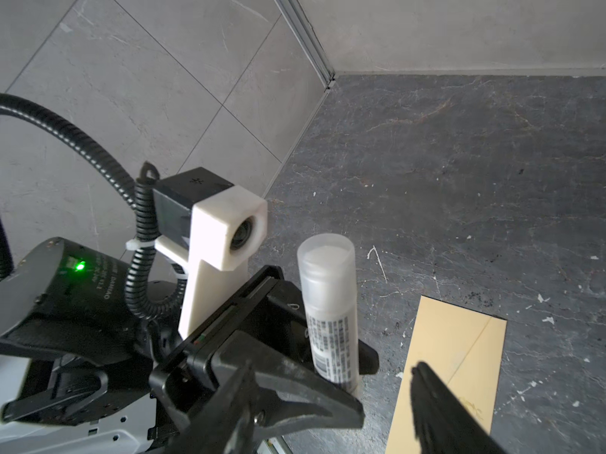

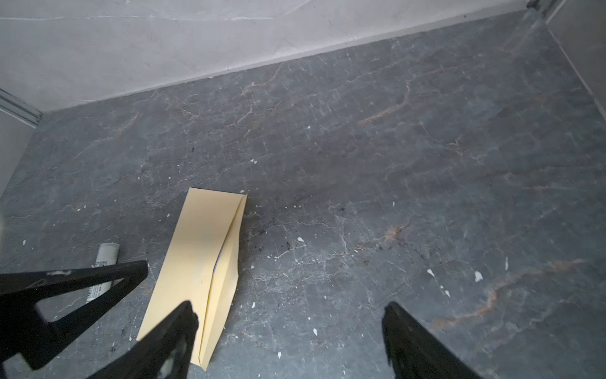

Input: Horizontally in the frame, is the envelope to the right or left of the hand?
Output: left
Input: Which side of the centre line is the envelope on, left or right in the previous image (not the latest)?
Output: right
